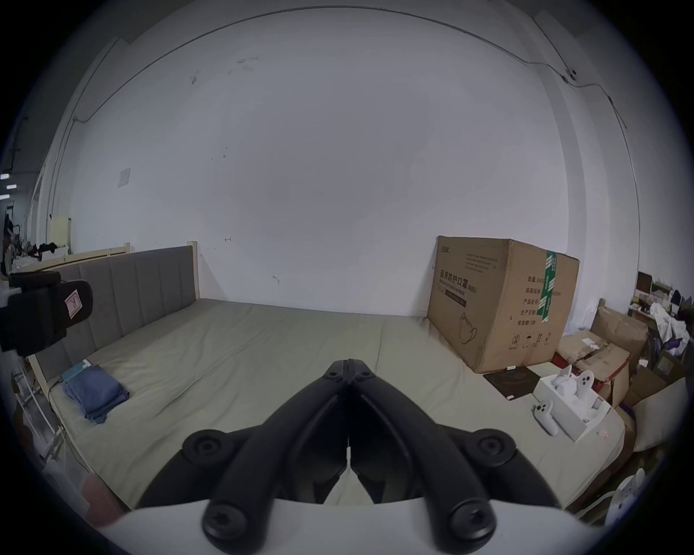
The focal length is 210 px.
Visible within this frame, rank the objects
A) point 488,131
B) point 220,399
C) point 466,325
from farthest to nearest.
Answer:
1. point 488,131
2. point 466,325
3. point 220,399

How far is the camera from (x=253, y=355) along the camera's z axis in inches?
25.25

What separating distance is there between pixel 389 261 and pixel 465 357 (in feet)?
2.110

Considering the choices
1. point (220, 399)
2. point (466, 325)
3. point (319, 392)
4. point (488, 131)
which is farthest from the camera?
point (488, 131)

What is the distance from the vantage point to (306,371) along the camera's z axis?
60.1 centimetres

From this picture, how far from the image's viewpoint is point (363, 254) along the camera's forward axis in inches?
44.29

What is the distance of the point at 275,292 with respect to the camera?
1.163m

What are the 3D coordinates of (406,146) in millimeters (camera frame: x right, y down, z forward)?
(344, -760, 995)

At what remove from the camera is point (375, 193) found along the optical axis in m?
1.059

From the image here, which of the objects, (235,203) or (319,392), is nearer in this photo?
(319,392)

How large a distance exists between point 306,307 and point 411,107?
1398 millimetres

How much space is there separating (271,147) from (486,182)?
133.9cm

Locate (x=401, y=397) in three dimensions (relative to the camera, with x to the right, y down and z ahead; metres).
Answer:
(0.022, 0.048, 0.071)

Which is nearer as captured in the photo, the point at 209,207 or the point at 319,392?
the point at 319,392

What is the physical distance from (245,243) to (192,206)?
507mm

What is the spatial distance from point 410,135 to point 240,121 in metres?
1.070

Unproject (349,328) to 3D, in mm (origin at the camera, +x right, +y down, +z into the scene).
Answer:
(14, 240, 953)

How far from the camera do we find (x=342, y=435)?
8.0cm

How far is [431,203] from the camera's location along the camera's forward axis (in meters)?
1.063

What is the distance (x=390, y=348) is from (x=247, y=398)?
1.840 feet

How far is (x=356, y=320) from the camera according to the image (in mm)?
1060

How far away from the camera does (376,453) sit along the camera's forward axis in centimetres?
6.4
